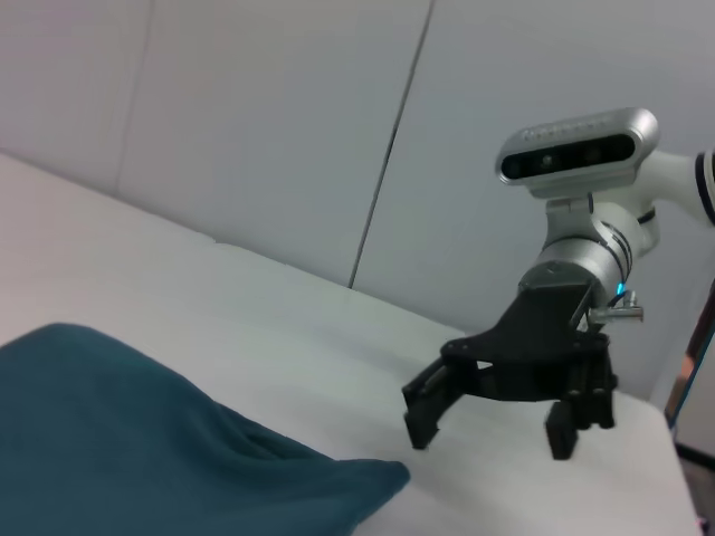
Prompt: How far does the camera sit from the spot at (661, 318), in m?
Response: Somewhere near 0.783m.

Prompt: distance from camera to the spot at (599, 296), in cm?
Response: I'd say 43.6cm.

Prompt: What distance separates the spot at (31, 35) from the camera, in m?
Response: It's 1.005m away.

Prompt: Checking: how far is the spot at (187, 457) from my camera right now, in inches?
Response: That's 15.6in.

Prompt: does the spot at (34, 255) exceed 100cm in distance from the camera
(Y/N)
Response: N

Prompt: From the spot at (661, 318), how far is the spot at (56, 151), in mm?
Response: About 863mm.

